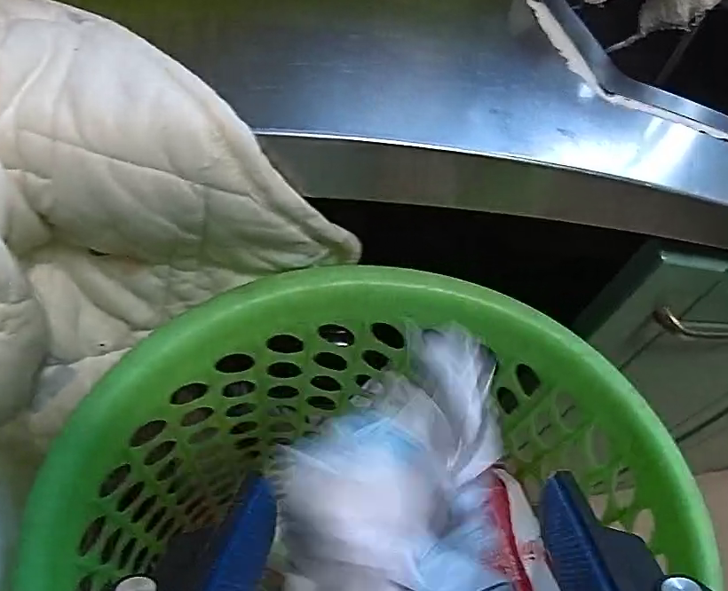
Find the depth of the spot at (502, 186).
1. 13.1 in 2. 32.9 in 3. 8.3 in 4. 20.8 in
3. 8.3 in

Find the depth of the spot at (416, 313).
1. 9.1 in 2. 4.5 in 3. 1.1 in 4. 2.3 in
1. 9.1 in

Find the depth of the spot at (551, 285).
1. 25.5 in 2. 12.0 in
2. 12.0 in

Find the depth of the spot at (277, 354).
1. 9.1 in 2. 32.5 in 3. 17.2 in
1. 9.1 in

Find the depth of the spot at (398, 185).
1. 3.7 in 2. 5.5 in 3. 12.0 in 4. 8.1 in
4. 8.1 in

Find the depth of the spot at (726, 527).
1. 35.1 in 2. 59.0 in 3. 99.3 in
1. 35.1 in

